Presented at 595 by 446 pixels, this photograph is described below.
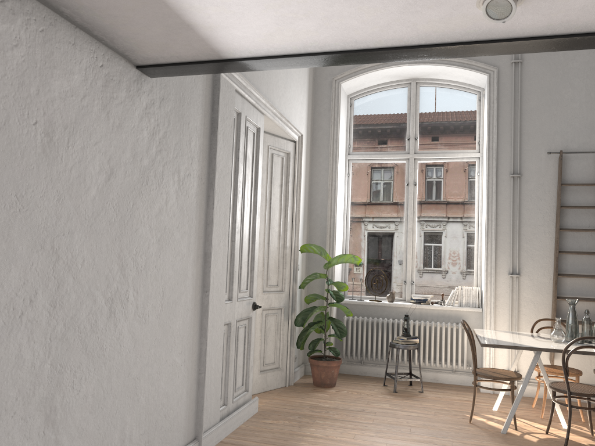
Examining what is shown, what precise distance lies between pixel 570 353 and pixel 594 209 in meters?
2.32

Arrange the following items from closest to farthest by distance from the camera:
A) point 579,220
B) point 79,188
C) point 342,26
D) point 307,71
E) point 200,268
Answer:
point 342,26 → point 79,188 → point 200,268 → point 579,220 → point 307,71

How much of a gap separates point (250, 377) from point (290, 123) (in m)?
2.70

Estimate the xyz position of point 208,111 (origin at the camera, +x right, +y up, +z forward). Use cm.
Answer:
(-65, 85, 375)

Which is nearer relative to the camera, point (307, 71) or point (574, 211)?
point (574, 211)

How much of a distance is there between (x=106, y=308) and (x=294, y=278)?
11.4ft

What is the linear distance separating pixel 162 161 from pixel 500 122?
14.7 ft

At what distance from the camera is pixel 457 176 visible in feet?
21.9

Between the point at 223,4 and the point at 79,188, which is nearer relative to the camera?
the point at 223,4

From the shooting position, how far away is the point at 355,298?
272 inches

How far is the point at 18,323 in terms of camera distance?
6.88 feet

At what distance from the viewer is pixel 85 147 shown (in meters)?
2.46

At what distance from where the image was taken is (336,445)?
401 centimetres

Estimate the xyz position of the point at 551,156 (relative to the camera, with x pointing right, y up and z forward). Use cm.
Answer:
(292, 82, 593)

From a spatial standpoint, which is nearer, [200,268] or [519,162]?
[200,268]

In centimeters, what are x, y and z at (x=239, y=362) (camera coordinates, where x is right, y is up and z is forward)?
(-51, -119, 455)

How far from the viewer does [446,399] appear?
5556 millimetres

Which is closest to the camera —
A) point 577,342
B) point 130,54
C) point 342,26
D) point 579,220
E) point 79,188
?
point 342,26

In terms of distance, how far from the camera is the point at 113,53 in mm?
2662

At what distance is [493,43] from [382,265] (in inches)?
186

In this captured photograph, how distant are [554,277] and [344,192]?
9.06 feet

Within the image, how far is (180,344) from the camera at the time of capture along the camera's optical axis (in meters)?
3.42

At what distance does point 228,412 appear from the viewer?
14.0 feet
